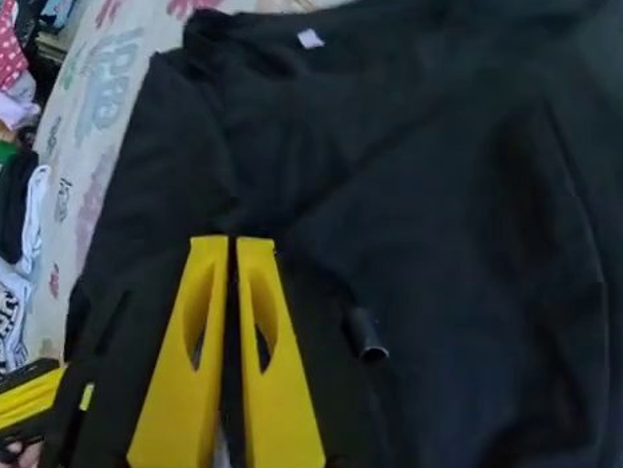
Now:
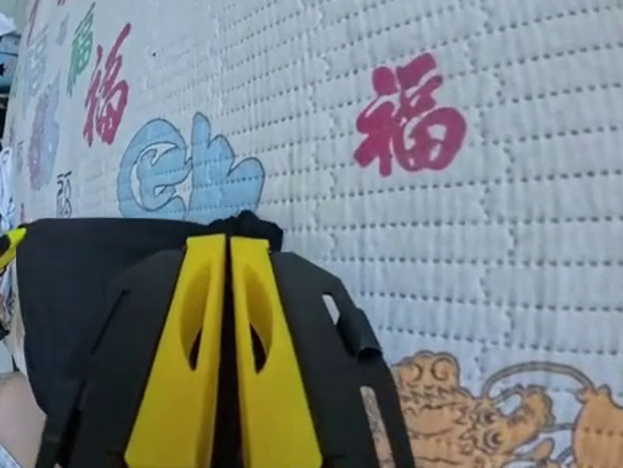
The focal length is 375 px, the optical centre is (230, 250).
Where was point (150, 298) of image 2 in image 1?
on the gripper
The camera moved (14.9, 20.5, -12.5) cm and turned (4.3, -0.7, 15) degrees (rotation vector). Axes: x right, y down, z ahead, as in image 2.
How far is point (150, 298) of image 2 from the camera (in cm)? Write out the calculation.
Same point in image 1: it moves with the camera, so can't triangulate
Estimated depth ~ 9.3 cm
